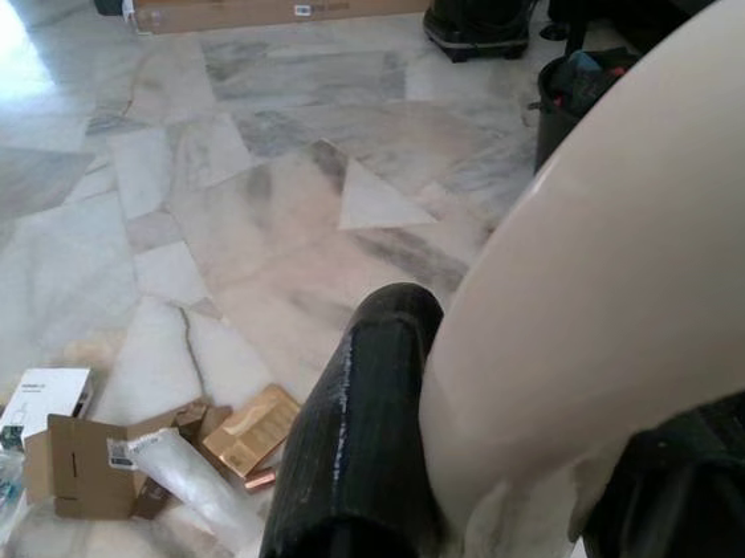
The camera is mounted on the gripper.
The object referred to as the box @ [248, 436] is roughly 13.7 centimeters long.
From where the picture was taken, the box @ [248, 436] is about 81.6 centimeters away.
